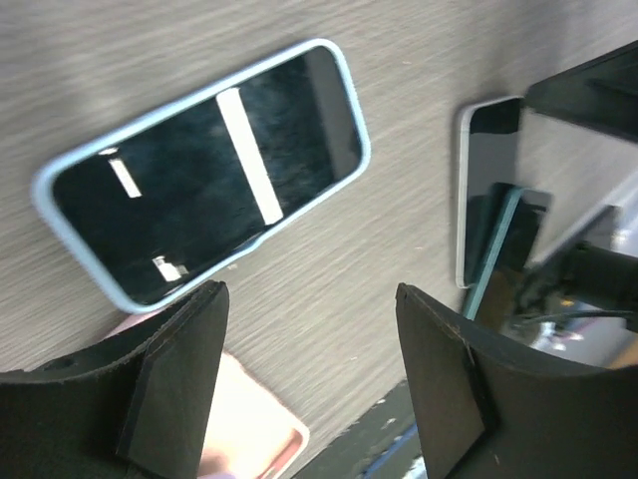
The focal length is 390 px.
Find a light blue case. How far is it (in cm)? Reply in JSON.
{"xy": [52, 215], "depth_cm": 14.5}
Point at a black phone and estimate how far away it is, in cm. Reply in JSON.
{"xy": [490, 124], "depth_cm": 28.1}
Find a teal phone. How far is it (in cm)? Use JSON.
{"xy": [525, 207], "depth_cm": 32.4}
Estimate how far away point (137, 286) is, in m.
0.171
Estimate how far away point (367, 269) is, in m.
0.265
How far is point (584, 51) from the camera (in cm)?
34.6
